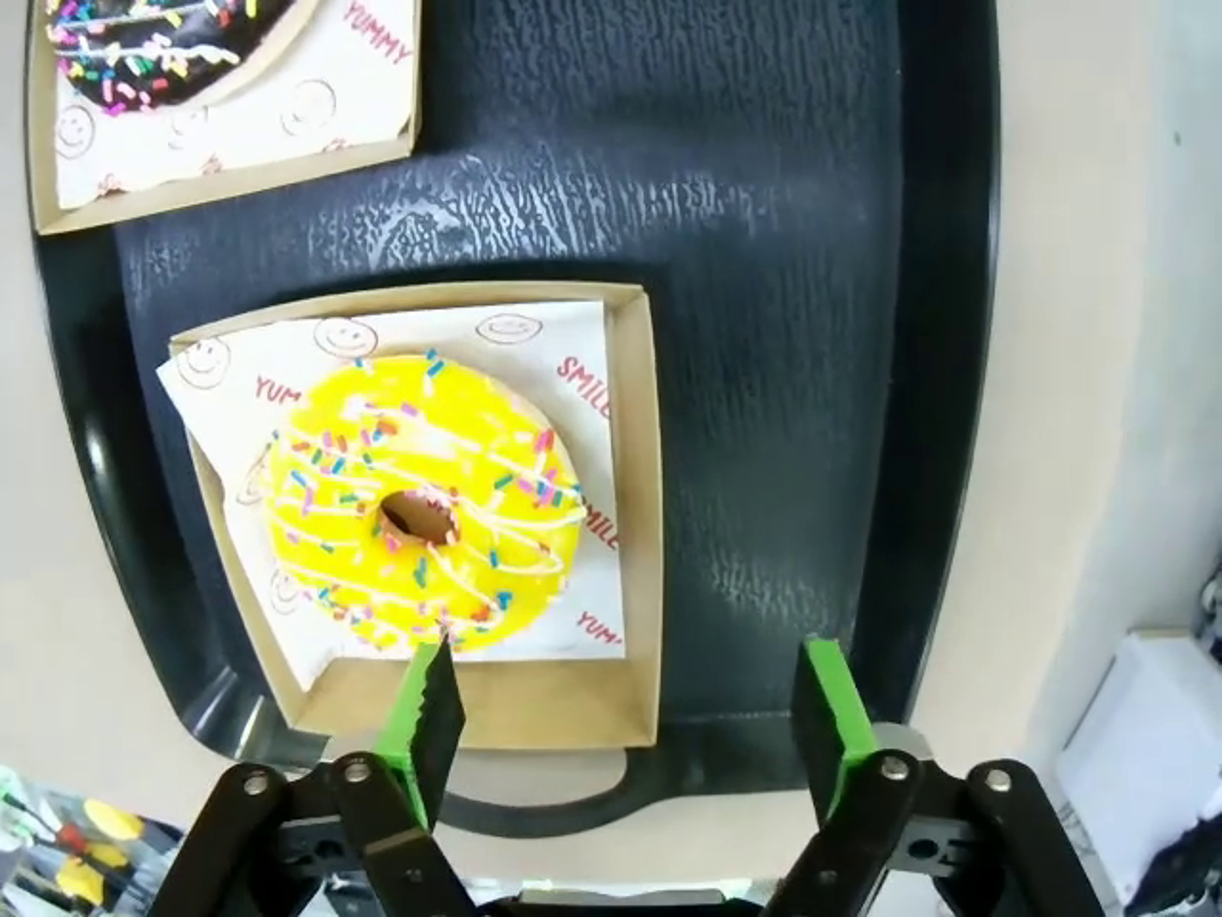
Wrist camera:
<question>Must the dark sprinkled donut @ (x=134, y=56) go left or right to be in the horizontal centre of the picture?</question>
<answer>Right.</answer>
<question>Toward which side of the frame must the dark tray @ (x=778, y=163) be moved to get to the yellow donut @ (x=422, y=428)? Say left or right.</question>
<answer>Left.</answer>
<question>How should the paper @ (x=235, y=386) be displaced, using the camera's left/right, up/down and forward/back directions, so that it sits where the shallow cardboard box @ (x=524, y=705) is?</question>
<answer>7.2 cm right, 10.1 cm down, 5.5 cm forward.</answer>
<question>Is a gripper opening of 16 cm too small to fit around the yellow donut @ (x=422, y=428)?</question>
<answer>No.</answer>
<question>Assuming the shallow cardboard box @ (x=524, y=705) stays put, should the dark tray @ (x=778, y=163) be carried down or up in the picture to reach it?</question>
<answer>Down.</answer>
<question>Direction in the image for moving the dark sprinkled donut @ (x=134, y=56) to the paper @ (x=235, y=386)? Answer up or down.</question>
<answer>Down.</answer>
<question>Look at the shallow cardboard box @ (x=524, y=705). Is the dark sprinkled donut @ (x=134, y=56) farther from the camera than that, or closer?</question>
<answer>Closer.</answer>
